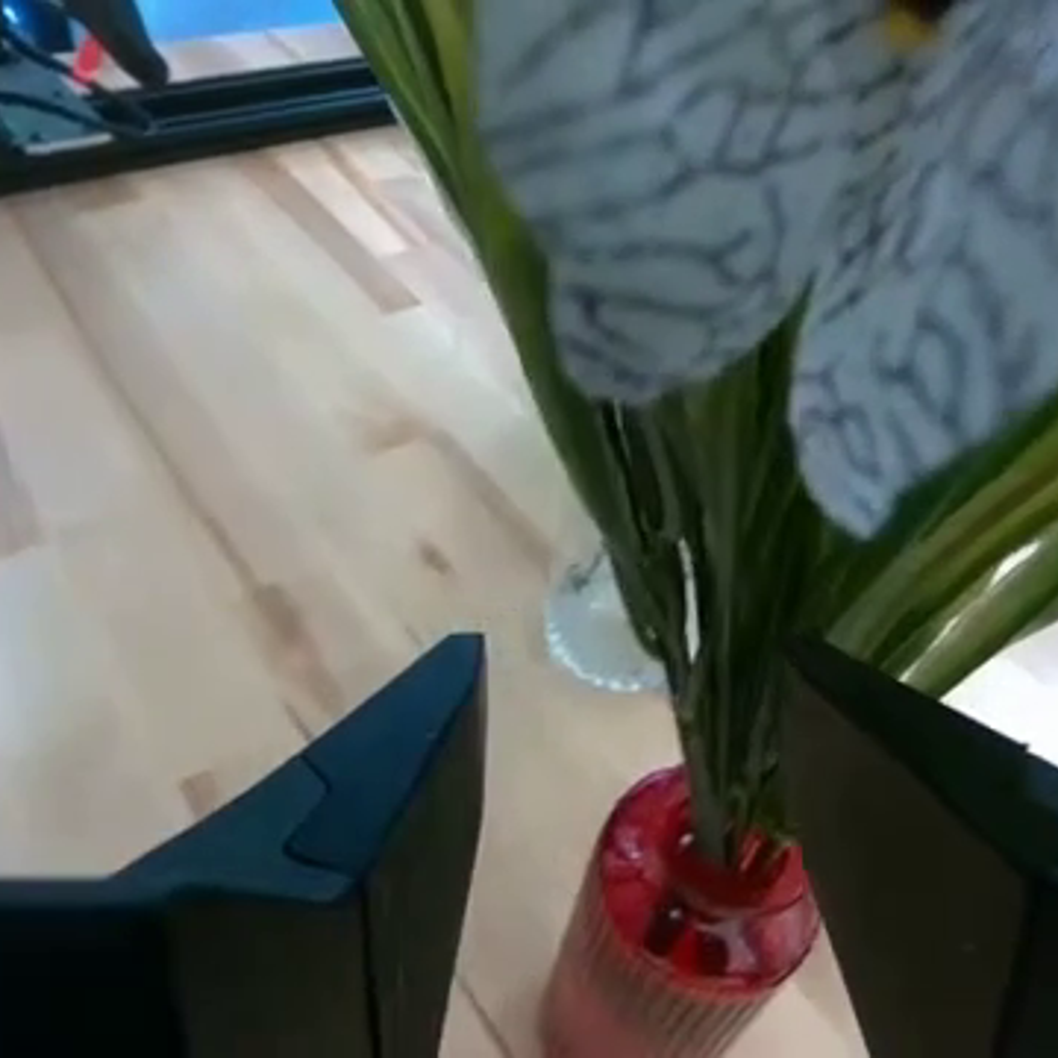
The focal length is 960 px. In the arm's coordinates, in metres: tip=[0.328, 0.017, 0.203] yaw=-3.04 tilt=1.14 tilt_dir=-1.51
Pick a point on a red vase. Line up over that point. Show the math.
Red vase: at (692, 900)
Where the gripper would land: (654, 683)
Error right in the picture ≈ 0.024 m
Error up in the picture ≈ 0.015 m (measured parallel to the ground, though from here the point appears below the landing spot)
Picture right, in the arm's axes = (cos(yaw), sin(yaw)) = (cos(-3.04), sin(-3.04)) = (-0.995, -0.101)
Picture up, in the arm's axes = (-sin(yaw), cos(yaw)) = (0.101, -0.995)
Move = error right * picture right + error up * picture up = 0.024 * (-0.995, -0.101) + 0.015 * (0.101, -0.995) = (-0.022, -0.017) m
Goal = tip + move = (0.328, 0.017) + (-0.022, -0.017) = (0.306, 0.000) m
Length of the move = sqrt((-0.022)^2 + (-0.017)^2) = 0.028 m
Lined up before moving (within 0.02 m)? 0.028 >= 0.02, so no
